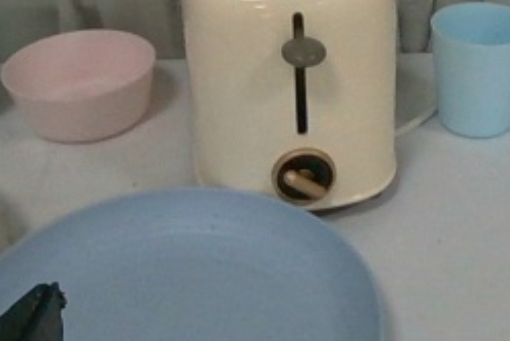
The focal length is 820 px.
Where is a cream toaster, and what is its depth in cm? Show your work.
Position in the image: (288, 33)
Endpoints: (186, 49), (396, 49)
Apparent span = 396 - 186 = 210 px
True span ≈ 12.7 cm
Distance from the camera = focal length · true span / apparent span = 820 · 12.7 / 210 = 49.6 cm
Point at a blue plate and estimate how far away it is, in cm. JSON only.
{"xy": [225, 325], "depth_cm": 44.9}
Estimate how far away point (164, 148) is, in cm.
61.2
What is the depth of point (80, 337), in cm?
44.3
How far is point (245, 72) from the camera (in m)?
0.471
